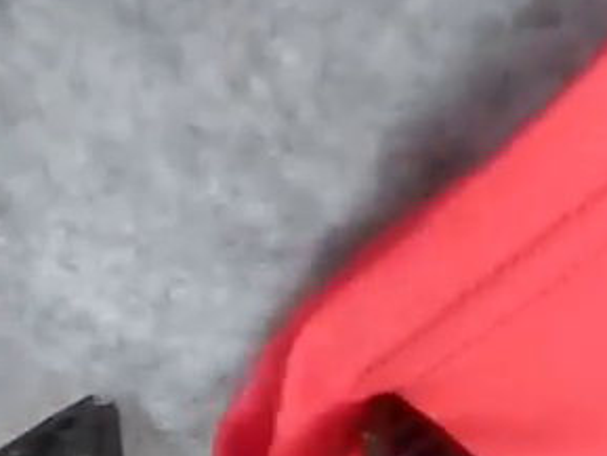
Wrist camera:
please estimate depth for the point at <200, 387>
Approximately 12.0 cm

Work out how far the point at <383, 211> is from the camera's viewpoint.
Approximately 10.8 cm

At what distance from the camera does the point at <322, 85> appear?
Approximately 10.1 cm

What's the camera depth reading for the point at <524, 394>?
Approximately 11.7 cm

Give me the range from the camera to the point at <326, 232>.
Approximately 10.9 cm

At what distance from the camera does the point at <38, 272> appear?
Approximately 11.4 cm

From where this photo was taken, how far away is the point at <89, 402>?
Approximately 12.0 cm

